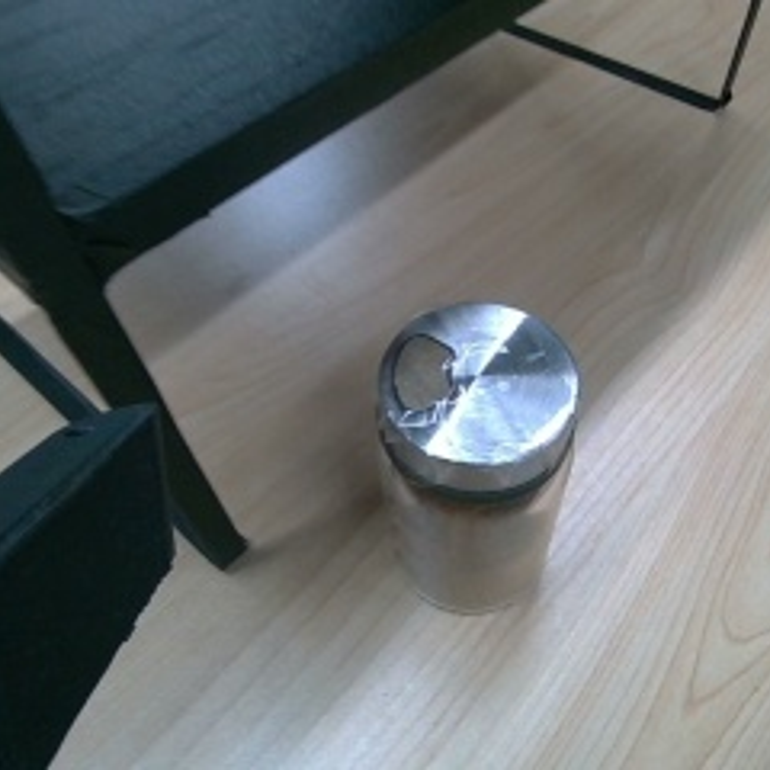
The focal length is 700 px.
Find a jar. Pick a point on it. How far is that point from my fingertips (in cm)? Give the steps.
Where the fingertips would meet: pixel (476, 431), depth ≈ 11.4 cm
Jar: pixel (476, 466), depth ≈ 22.8 cm
Forward = object depth - fingertip depth = 22.8 - 11.4 = 11.4 cm
Right of the fingertips ≈ 1.0 cm
Down from the fingertips ≈ 1.9 cm
Distance = sqrt(forward^2 + right^2 + down^2) = sqrt(11.4^2 + 1.0^2 + 1.9^2) = 11.6 cm
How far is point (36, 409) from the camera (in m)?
0.399
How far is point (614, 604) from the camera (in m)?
0.328
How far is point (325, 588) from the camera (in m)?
0.334
